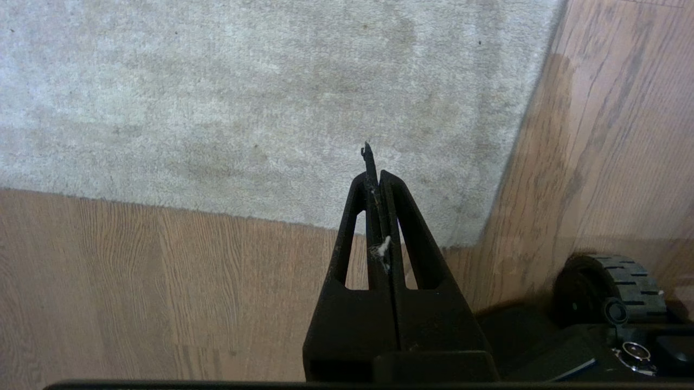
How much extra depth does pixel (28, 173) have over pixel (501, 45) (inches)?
Approximately 3.9 in.

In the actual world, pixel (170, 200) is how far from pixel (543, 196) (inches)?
Approximately 20.9 in.

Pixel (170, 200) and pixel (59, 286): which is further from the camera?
Pixel (59, 286).

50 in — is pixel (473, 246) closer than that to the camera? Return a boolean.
True

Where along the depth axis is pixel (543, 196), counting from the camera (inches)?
Approximately 19.5 in.

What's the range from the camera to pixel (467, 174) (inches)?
Approximately 18.5 in.

